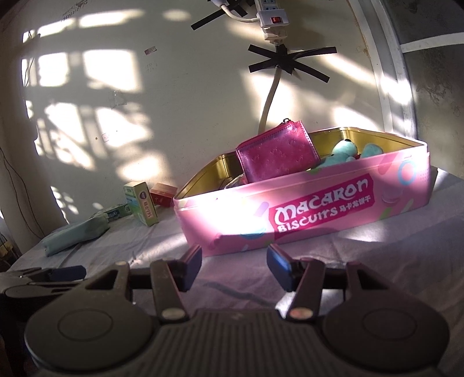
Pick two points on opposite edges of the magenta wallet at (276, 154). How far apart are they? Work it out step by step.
Real size ≈ 10.0 cm
Endpoints: (243, 171), (310, 138)
Apparent size = √((310 − 243)² + (171 − 138)²) = 75 px
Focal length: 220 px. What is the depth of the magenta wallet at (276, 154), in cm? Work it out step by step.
Depth = focal length × real size ÷ apparent size = 220 × 10.0 ÷ 75 = 29.3 cm
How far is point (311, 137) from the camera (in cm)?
46.2
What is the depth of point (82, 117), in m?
0.484
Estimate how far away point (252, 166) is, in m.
0.286
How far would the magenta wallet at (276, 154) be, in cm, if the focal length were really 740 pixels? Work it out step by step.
Depth = focal length × real size ÷ apparent size = 740 × 10.0 ÷ 75 = 98.7 cm
